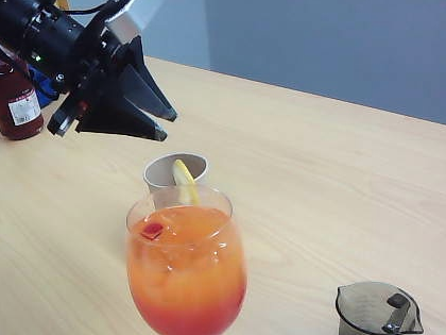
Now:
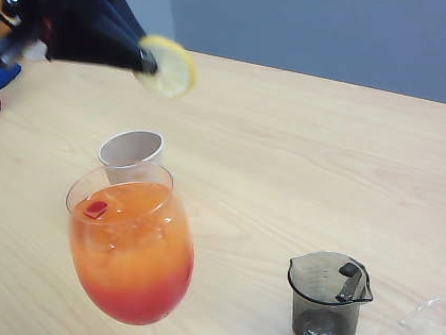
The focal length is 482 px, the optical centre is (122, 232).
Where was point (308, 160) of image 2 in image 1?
[351, 187]
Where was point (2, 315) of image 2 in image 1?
[44, 328]
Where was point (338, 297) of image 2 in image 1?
[385, 327]
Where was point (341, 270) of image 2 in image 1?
[389, 301]
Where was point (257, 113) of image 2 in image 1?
[299, 139]
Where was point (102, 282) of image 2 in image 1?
[156, 301]
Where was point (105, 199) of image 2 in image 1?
[161, 221]
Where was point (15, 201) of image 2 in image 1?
[57, 217]
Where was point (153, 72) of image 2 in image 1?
moved
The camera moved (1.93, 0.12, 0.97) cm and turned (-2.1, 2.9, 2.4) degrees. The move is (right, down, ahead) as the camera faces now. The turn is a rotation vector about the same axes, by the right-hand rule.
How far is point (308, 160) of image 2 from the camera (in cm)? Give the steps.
Match in image 1: (351, 187)
Lens distortion: small
Corrected for the turn = (351, 187) rotated by (2.1, -2.9, -2.4) degrees = (320, 161)
Shift in x = 320 − 308 = 12 px
Pixels from centre = 320 − 122 = 198 px
Depth = (focal length × move right − pixels from centre × move ahead) / shift = (482 × 1.93 − 198 × 0.97) / 12 = (930.26 − 192.06) / 12 = 738.2 / 12 = 61.5 cm
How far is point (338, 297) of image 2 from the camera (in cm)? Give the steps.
Match in image 1: (385, 327)
Lens distortion: small
Corrected for the turn = (385, 327) rotated by (2.1, -2.9, -2.4) degrees = (356, 296)
Shift in x = 356 − 338 = 18 px
Pixels from centre = 356 − 122 = 234 px
Depth = (focal length × move right − pixels from centre × move ahead) / shift = (482 × 1.93 − 234 × 0.97) / 18 = (930.26 − 226.98) / 18 = 703.28 / 18 = 39.1 cm
